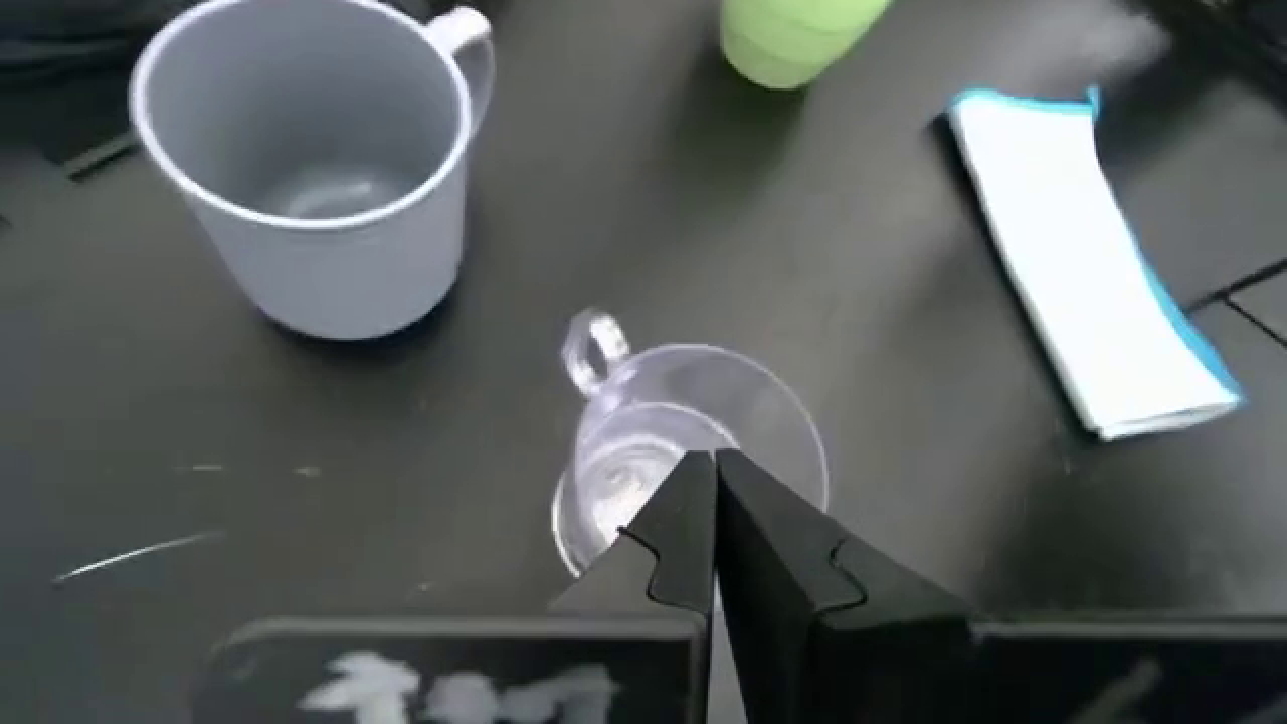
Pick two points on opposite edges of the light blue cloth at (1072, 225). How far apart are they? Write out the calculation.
Physical span: about 23.1 cm
Opposite edges: (1010, 97), (1171, 429)
Span in the image = sqrt((1171 - 1010)^2 + (429 - 97)^2) = 369 px
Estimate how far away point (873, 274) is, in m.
0.35
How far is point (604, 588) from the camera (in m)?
0.06
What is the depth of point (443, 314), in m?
0.28
